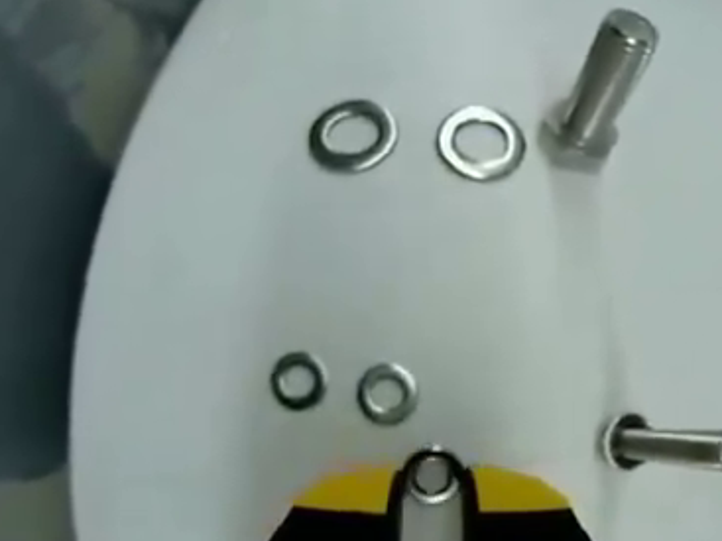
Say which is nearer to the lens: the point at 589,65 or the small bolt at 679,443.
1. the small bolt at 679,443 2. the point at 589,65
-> 1
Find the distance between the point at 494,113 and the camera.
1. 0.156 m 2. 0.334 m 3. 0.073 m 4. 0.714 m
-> 1
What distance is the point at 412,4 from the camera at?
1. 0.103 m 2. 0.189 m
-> 2
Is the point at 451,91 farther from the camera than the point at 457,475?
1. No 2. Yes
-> 2
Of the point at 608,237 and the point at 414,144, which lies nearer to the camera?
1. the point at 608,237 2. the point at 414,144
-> 1
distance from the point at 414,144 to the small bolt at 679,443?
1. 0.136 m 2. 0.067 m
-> 1
